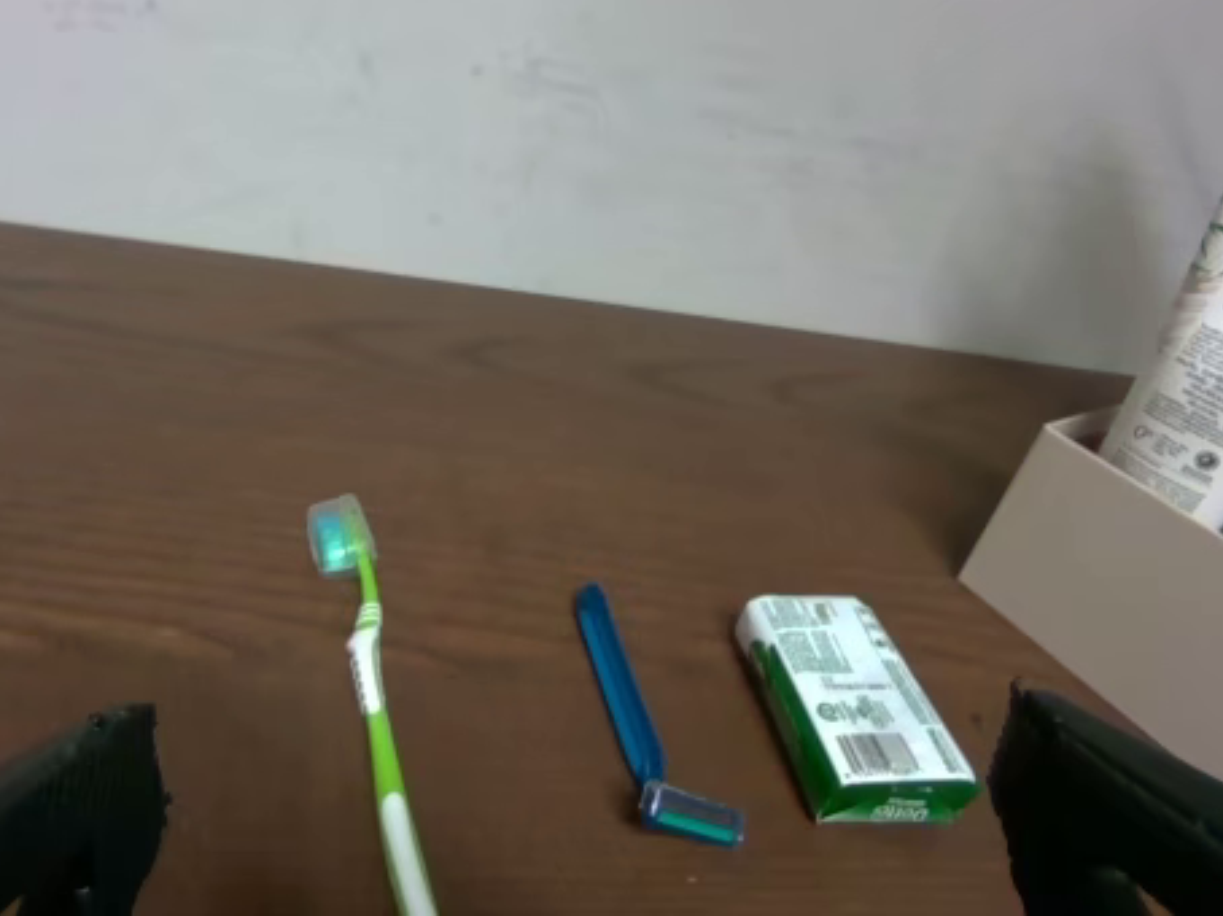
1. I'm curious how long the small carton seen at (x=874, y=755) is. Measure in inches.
Somewhere around 3.4 in.
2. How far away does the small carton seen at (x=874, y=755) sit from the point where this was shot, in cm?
I'd say 28.8 cm.
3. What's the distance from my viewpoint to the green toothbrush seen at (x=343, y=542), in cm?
Around 34.6 cm.
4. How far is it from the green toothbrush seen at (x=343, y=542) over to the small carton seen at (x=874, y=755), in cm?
They're about 20.8 cm apart.
